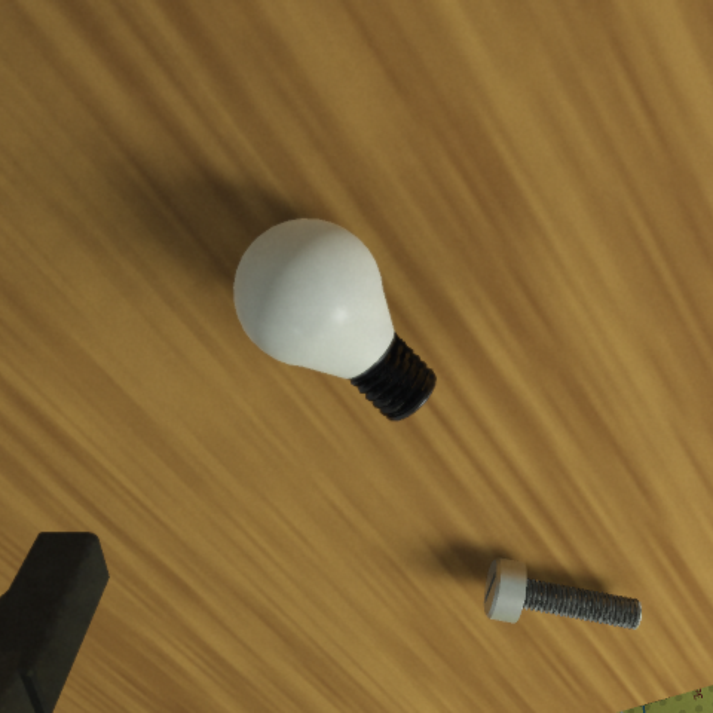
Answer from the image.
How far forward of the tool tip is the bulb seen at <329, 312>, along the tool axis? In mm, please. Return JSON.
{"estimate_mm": 34}
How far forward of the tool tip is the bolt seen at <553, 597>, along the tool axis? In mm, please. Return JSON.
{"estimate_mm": 51}
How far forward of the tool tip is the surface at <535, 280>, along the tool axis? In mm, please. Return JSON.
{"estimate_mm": 59}
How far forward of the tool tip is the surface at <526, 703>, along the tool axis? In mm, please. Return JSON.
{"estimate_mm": 61}
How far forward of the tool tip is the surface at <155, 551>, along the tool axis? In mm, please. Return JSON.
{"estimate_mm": 65}
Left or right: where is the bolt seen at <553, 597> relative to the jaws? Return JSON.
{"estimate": "right"}
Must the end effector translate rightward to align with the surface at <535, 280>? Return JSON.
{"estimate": true}
